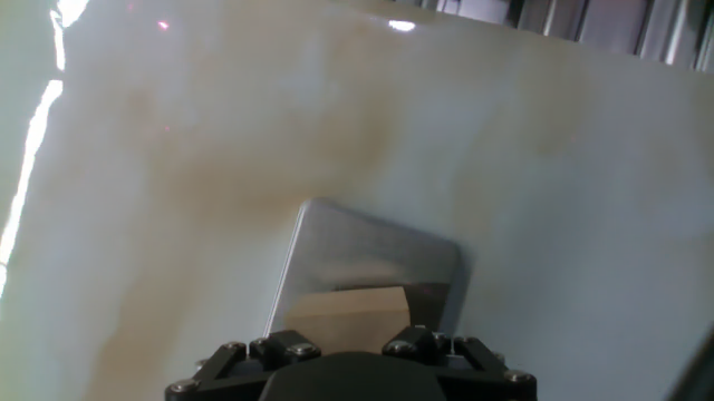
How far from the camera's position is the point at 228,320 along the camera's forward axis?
33.1 cm

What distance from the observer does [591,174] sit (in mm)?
324

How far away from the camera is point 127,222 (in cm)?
33.2

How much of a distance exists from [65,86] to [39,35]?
0.124 feet

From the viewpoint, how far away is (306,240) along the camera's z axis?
1.058 ft

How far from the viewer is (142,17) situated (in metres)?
0.330

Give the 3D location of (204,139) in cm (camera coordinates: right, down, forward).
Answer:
(-10.2, -3.7, 33.0)

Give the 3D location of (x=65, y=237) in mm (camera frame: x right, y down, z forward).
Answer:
(-194, 28, 333)

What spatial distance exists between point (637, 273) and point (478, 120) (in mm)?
141

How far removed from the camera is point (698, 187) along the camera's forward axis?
0.322 metres

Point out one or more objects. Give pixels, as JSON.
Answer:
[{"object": "block", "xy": [346, 310]}]

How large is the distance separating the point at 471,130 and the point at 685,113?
136mm

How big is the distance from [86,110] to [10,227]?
0.093m

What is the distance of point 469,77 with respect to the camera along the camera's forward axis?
326mm

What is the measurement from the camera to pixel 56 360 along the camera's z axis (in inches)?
13.18
